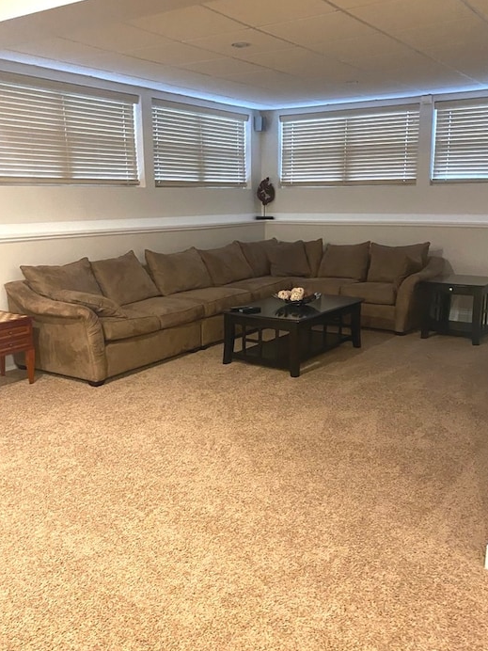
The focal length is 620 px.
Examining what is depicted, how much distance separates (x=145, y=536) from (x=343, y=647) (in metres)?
0.95

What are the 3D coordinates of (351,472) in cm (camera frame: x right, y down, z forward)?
(53, 72, 304)

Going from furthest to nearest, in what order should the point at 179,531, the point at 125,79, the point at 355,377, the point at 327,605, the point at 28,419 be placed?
1. the point at 125,79
2. the point at 355,377
3. the point at 28,419
4. the point at 179,531
5. the point at 327,605

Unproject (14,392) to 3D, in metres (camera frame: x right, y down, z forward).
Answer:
(-1.59, 0.47, 4.30)

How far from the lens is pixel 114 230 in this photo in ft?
18.4

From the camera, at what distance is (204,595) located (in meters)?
2.13

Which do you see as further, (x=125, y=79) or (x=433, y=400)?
(x=125, y=79)

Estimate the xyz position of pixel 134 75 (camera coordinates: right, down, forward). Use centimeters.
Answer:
(-93, -214, 538)

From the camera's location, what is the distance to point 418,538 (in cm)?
247

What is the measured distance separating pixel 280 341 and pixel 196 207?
217 centimetres

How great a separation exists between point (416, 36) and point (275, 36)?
90 cm

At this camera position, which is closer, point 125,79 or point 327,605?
point 327,605

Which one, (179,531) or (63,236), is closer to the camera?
(179,531)

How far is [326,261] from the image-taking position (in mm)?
6764

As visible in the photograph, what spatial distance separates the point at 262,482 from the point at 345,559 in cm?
70

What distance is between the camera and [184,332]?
5.11 meters

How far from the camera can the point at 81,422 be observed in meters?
3.73

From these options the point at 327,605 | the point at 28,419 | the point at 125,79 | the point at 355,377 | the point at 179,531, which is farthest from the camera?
the point at 125,79

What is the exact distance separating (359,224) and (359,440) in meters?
4.01

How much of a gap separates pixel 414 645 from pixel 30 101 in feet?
15.3

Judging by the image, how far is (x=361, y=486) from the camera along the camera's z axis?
289cm

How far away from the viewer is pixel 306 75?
5.36m

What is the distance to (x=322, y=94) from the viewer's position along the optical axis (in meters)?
6.35
